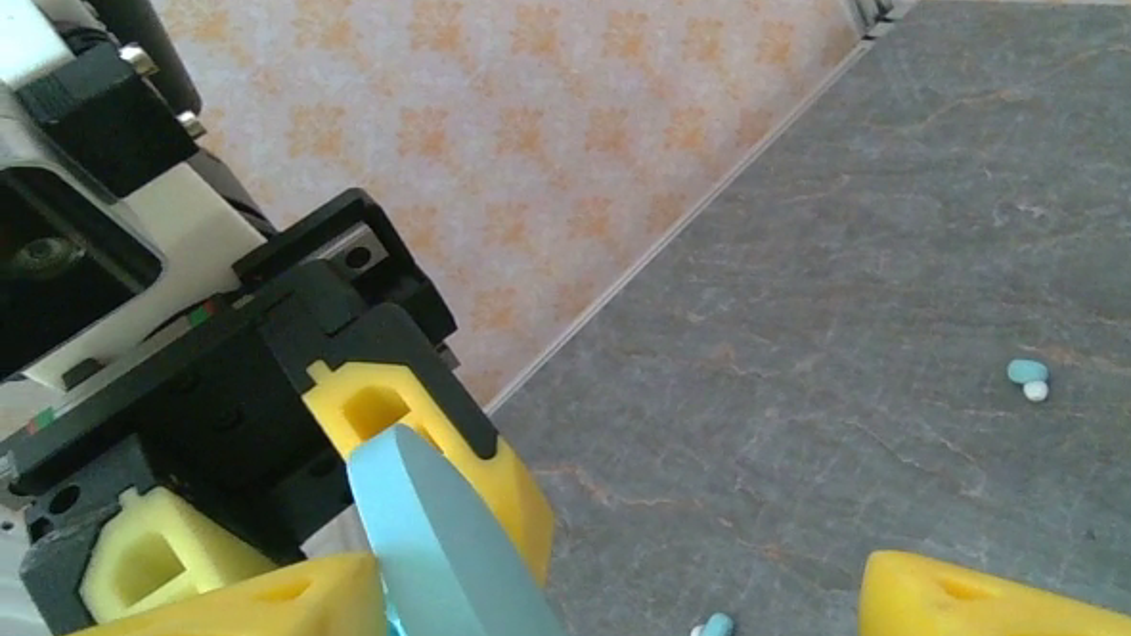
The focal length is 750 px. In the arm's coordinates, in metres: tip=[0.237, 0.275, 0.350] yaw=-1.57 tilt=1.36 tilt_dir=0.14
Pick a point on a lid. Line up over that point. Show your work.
Lid: at (469, 600)
Where the gripper would land: below the picture
Gap right in the picture ≈ -0.013 m
Gap up in the picture ≈ -0.005 m, ignoring height (the point only appears above the landing spot because of the viewpoint)
Picture right, in the arm's axes = (cos(yaw), sin(yaw)) = (cos(-1.57), sin(-1.57)) = (0.001, -1.000)
Picture up, in the arm's axes = (-sin(yaw), cos(yaw)) = (1.000, 0.001)
Move = gap right * picture right + gap up * picture up = -0.013 * (0.001, -1.000) + (-0.005) * (1.000, 0.001) = (-0.005, 0.013) m
New position = tip + move = (0.237, 0.275) + (-0.005, 0.013) = (0.232, 0.288) m
Distance to move = sqrt((-0.005)^2 + 0.013^2) = 0.014 m
Lined up before moving (within 0.02 m)? 0.014 < 0.02, so yes
